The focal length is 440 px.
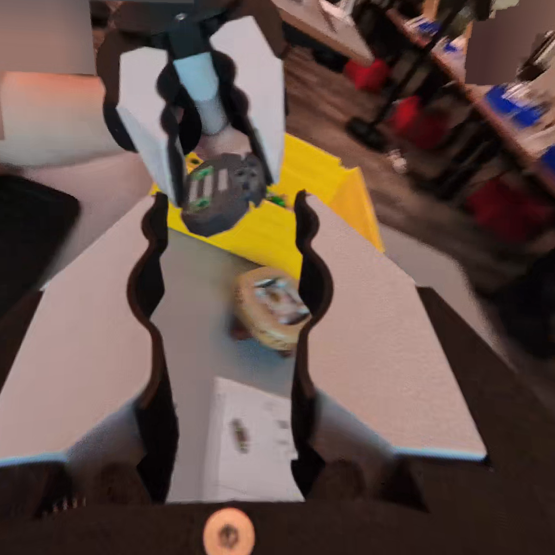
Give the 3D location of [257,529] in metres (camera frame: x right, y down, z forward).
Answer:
(-0.003, 0.029, 0.055)

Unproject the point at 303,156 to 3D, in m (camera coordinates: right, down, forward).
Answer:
(0.038, -0.199, 0.688)

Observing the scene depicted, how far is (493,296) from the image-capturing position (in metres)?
2.637

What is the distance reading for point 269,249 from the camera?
0.566 meters

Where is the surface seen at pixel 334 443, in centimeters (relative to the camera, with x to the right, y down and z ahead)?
(0.9, 2.6, 7.5)

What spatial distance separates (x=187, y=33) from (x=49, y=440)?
0.215 m

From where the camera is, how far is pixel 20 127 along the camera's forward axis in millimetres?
372

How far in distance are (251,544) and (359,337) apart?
1.60 inches

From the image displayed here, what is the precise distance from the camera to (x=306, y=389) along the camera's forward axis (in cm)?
7.5

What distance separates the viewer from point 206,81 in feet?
0.755

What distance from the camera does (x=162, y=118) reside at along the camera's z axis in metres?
0.179

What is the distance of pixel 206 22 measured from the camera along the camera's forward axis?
210mm

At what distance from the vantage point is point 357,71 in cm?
447.0

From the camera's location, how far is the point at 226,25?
0.206 metres
